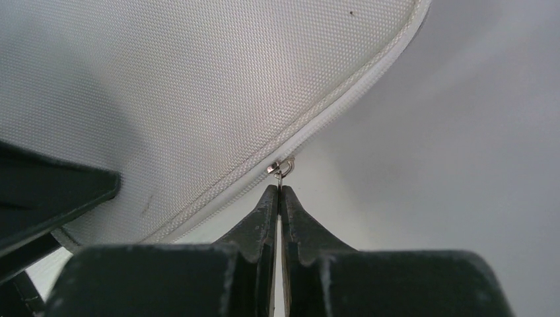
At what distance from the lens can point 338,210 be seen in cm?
21.4

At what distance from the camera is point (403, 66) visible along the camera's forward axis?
20.9cm

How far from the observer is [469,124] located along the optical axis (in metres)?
0.204

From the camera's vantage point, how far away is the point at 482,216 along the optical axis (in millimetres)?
203

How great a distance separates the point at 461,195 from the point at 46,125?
0.262 metres

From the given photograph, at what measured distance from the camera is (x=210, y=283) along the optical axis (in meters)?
0.031

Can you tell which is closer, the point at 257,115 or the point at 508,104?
the point at 257,115

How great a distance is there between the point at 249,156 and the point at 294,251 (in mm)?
70

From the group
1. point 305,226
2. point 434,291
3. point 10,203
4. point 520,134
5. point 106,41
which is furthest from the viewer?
point 520,134

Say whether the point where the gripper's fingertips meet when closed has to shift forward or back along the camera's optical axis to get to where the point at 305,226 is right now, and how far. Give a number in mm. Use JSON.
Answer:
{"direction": "back", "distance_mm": 59}

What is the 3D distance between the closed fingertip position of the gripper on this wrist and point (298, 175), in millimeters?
69

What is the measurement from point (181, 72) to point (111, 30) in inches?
1.62

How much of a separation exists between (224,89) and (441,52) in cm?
16.7

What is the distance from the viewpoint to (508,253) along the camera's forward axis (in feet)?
0.658

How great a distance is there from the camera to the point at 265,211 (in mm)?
104

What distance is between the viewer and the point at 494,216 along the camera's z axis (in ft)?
0.662

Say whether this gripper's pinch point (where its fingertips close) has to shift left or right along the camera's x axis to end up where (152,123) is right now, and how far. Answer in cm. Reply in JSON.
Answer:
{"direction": "left", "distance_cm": 6.2}

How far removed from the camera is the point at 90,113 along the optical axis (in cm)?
14.2

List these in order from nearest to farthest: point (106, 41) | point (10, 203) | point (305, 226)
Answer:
point (305, 226)
point (10, 203)
point (106, 41)

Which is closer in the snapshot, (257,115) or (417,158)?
(257,115)

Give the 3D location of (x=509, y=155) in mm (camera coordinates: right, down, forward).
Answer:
(162, -2, 201)

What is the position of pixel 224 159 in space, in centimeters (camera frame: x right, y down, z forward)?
(-2.7, 0.0, 13.3)

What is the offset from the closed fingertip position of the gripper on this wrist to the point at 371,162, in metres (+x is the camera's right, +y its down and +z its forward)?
(0.068, -0.015, 0.062)

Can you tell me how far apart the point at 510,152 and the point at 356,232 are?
4.86 inches

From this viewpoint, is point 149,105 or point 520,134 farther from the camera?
point 520,134

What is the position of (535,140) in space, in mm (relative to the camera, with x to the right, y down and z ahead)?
(180, -13, 199)

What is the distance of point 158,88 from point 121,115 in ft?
0.079
